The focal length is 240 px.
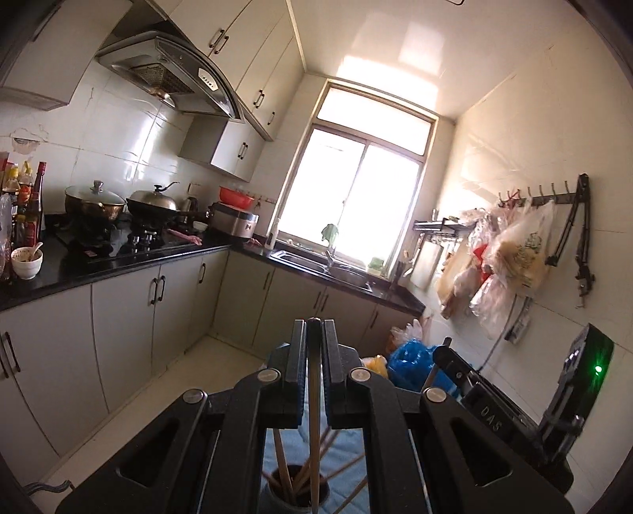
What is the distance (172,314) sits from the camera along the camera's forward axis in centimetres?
112.2

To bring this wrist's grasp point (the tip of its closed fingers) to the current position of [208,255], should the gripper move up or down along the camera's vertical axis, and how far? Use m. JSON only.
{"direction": "up", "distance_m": 0.091}

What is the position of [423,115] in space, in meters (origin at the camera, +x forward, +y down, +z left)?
(1.955, -1.519, -1.115)

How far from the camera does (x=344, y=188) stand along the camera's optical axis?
2.161 metres

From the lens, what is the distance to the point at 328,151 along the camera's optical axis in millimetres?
2143

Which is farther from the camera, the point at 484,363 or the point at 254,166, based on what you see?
the point at 254,166

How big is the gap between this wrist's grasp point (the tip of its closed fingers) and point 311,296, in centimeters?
152.6

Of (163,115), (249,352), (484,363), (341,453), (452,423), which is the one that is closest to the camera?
(452,423)

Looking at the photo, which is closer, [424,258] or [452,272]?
[452,272]

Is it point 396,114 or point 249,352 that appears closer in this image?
point 249,352

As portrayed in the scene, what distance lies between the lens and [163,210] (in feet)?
3.308

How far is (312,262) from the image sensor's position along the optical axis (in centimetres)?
196.3

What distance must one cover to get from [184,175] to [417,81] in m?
2.067

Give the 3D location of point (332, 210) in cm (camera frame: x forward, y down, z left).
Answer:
(220.0, -50.2, -16.6)

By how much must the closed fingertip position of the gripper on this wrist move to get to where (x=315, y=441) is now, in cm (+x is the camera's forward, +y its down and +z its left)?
(-2.9, 5.6, -0.1)

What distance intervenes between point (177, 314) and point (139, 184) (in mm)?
828

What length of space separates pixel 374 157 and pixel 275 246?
1.259m

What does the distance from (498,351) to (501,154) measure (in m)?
1.100

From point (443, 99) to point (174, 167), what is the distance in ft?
7.515

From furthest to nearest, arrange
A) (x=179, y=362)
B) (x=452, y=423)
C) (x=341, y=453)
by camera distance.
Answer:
1. (x=179, y=362)
2. (x=341, y=453)
3. (x=452, y=423)

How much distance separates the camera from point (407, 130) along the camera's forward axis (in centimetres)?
203.9

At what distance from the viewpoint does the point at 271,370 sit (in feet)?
0.259

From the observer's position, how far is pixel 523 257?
0.580m

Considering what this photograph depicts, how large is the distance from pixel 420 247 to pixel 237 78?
1.807 meters

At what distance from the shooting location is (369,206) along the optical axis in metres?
2.149

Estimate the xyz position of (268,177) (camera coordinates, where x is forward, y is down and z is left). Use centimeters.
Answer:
(210.2, -79.6, 42.1)

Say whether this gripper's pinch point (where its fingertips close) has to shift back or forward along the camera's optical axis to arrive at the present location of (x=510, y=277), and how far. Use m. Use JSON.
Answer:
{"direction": "forward", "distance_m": 0.504}
